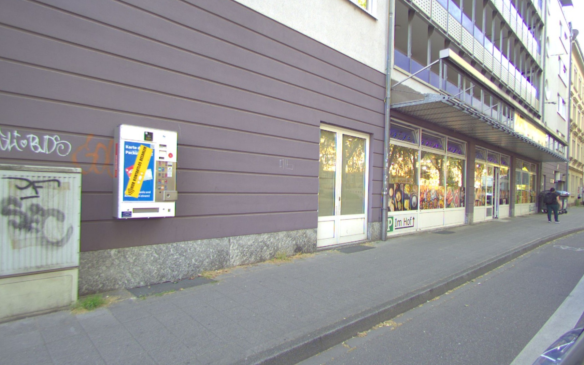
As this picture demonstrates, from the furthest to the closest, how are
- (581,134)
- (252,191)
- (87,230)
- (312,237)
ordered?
(581,134), (312,237), (252,191), (87,230)

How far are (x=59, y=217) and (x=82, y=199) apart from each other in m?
0.44

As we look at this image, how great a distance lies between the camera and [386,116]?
826cm

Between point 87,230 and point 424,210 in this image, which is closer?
point 87,230

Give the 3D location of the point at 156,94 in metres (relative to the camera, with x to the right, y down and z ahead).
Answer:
(-1.72, -1.08, 4.27)

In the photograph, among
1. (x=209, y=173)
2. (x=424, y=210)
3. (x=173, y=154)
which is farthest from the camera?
(x=424, y=210)

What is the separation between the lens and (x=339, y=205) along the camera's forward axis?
7.25 metres

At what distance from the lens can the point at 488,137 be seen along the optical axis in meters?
13.5

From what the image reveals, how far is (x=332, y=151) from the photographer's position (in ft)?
23.5

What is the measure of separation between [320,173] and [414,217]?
426cm

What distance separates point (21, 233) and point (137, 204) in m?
1.10

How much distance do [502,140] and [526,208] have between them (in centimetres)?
793

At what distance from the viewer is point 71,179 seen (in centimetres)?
333

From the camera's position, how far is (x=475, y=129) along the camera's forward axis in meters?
11.6

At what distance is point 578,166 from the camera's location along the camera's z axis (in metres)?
33.3

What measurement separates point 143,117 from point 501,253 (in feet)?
24.7

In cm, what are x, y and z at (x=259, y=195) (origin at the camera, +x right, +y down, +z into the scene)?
(-53, 20, 553)

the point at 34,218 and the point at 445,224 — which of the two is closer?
the point at 34,218

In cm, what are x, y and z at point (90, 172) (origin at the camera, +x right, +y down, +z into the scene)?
(-227, -10, 373)

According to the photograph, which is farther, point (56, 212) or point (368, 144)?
point (368, 144)

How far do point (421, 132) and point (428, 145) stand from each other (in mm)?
2751

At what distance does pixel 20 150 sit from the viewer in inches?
129

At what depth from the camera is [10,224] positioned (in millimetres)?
2977
